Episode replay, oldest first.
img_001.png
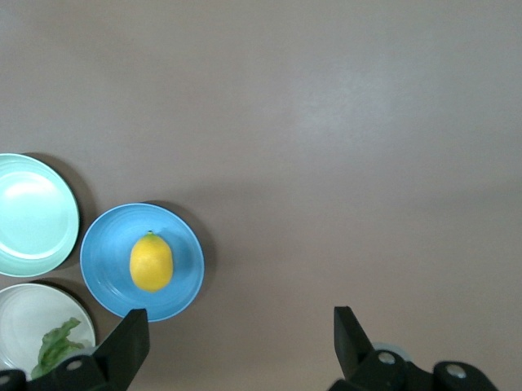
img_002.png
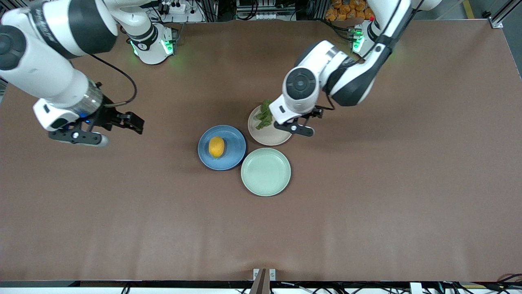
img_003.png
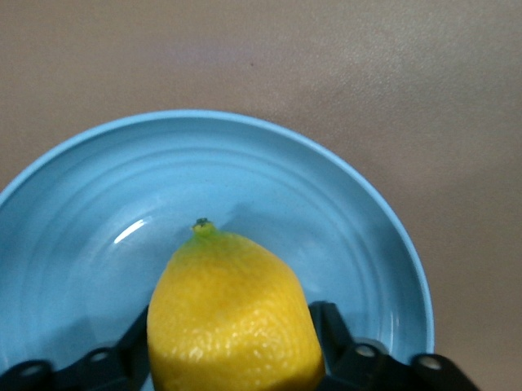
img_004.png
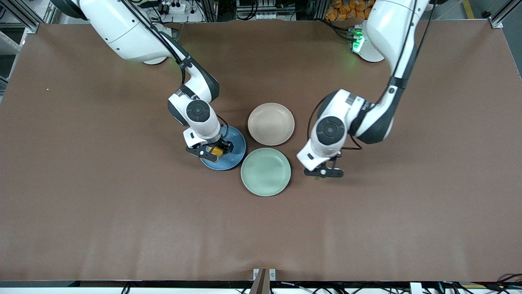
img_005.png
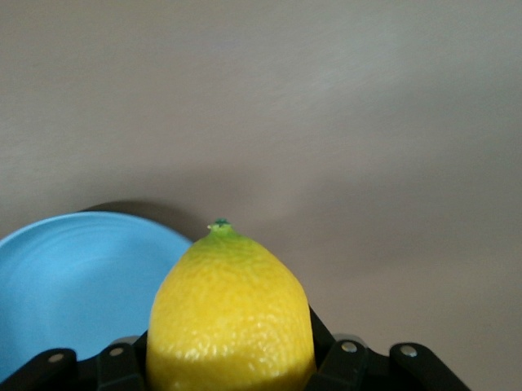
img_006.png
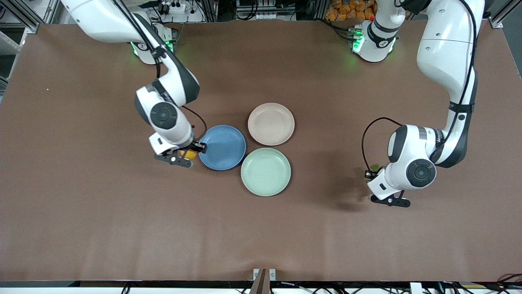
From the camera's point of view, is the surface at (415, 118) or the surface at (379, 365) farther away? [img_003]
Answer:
The surface at (415, 118), I'd say.
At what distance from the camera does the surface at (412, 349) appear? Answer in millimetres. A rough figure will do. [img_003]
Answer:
It's roughly 132 mm from the lens.
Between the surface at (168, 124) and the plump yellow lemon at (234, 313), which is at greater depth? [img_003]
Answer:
The surface at (168, 124) is further away.
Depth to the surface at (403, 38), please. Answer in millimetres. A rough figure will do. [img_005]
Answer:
I'd say 233 mm.
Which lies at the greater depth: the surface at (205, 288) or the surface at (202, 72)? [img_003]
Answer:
The surface at (202, 72), I'd say.
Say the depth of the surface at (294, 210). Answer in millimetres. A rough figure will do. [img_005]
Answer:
Roughly 248 mm.
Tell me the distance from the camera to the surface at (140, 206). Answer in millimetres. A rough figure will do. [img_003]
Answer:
It's 134 mm away.
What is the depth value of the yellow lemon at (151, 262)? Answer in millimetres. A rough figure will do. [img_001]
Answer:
The yellow lemon at (151, 262) sits about 454 mm away.
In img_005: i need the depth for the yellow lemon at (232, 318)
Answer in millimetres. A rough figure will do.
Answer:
Roughly 93 mm.
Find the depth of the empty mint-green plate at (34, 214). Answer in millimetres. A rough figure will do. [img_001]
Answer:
The camera is 506 mm from the empty mint-green plate at (34, 214).
